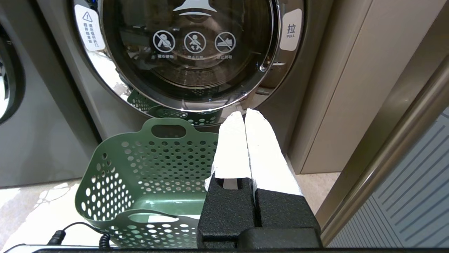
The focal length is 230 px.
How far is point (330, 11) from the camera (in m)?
0.565
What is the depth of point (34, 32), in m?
0.548
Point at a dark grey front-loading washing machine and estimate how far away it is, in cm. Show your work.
Position in the image: (195, 60)
Edge pixels: (73, 75), (309, 75)
Apparent size = 309 - 73 = 236 px
Actual size ≈ 65.7 cm
Depth = focal length · actual size / apparent size = 230 · 65.7 / 236 = 64.0 cm
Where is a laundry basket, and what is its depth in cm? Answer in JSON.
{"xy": [141, 193], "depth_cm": 81.3}
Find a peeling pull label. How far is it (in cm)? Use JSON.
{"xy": [86, 15], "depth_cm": 49.0}
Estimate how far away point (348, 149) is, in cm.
86.3
